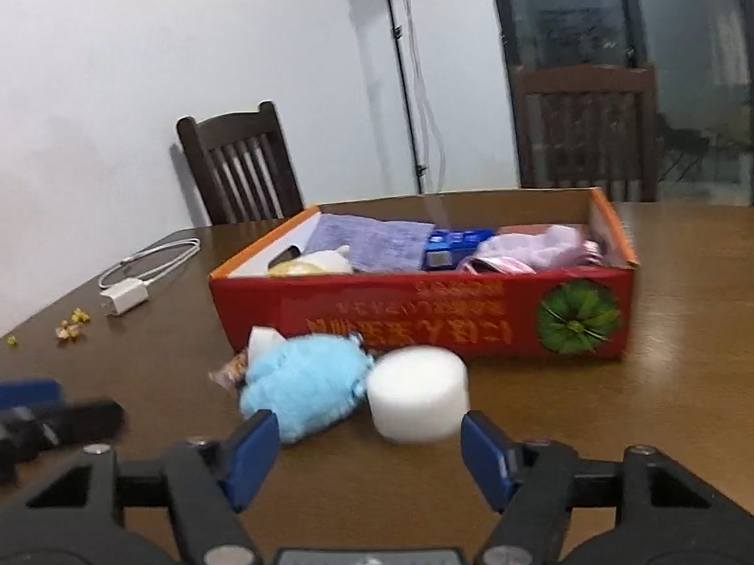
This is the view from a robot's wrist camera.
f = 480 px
closest to lens, the white foam cylinder at (418, 400) or the small snack packet at (230, 375) = The white foam cylinder.
the white foam cylinder at (418, 400) est. width = 5.9 centimetres.
sensor-to-red cardboard box at (433, 314) distance = 32.1 centimetres.
estimated depth of the fluffy light-blue plush at (303, 384) = 28.8 centimetres.
